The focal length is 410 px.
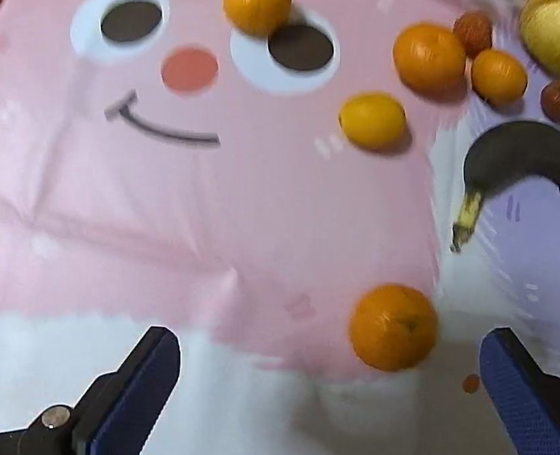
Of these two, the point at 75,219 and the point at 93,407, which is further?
the point at 75,219

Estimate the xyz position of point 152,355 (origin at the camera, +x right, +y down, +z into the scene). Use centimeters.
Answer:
(-3.4, 3.3, 10.0)

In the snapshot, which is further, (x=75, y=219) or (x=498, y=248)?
(x=498, y=248)

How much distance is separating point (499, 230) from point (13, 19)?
0.362 metres

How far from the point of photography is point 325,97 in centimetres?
23.4

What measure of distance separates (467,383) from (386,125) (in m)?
0.159

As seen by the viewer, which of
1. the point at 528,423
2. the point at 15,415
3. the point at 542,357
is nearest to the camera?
the point at 528,423

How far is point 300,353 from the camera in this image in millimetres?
209

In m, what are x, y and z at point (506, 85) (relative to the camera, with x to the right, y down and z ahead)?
(0.141, -0.090, 0.220)

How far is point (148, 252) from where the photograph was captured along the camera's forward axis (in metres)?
0.208

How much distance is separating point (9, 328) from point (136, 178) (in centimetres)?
11.4

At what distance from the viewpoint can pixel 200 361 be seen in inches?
7.98

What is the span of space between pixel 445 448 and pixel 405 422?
3.5cm

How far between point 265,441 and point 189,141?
167mm

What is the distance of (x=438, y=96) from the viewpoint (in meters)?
0.244

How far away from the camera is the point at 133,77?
0.222m

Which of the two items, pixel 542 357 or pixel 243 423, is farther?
pixel 542 357

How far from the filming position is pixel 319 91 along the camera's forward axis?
234mm

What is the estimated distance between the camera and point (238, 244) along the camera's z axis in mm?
215

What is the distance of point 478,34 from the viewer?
231 mm

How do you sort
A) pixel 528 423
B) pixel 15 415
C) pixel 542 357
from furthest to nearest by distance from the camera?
pixel 542 357 > pixel 15 415 > pixel 528 423

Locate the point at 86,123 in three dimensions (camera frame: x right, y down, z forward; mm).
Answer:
(-113, -59, 214)

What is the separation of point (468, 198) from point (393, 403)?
0.416 feet
